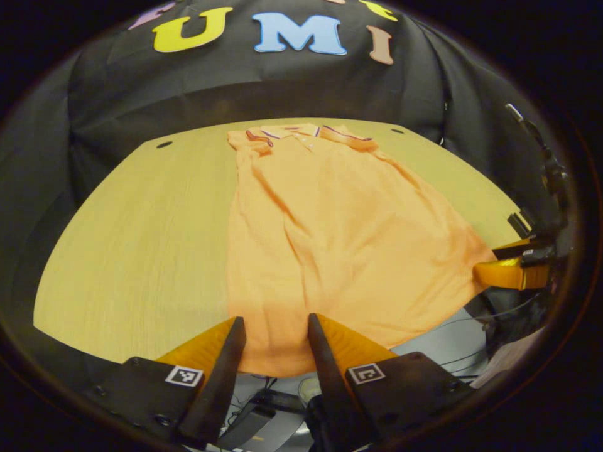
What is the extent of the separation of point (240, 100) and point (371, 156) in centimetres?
56.9

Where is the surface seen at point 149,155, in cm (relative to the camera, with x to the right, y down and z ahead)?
(-45.4, -25.5, 44.9)

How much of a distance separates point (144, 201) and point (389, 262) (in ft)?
1.265

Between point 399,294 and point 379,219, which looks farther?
point 379,219

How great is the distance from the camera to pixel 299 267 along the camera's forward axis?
189 millimetres

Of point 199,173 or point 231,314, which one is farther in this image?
point 199,173

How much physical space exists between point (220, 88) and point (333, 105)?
467 mm

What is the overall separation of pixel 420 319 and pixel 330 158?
0.346 metres

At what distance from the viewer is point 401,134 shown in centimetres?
63.9

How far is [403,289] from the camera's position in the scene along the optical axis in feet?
0.568

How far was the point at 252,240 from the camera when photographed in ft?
0.702

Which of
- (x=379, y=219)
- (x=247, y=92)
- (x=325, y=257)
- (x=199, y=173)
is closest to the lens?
(x=325, y=257)

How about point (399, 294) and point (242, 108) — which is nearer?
point (399, 294)

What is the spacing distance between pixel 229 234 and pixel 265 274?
0.244 ft

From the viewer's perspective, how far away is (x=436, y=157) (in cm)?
48.8

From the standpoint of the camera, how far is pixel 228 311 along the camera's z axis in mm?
152

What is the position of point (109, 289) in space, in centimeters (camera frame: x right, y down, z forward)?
(-22.5, 8.6, 14.4)

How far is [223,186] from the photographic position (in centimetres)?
30.3

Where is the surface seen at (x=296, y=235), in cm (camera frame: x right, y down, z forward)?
(-0.6, 1.1, 21.8)

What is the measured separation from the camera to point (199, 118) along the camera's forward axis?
1.999 ft

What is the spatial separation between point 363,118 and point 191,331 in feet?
3.294

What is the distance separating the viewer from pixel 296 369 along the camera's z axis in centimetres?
11.7

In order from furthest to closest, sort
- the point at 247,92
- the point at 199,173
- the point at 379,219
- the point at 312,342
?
the point at 247,92 > the point at 199,173 > the point at 379,219 > the point at 312,342
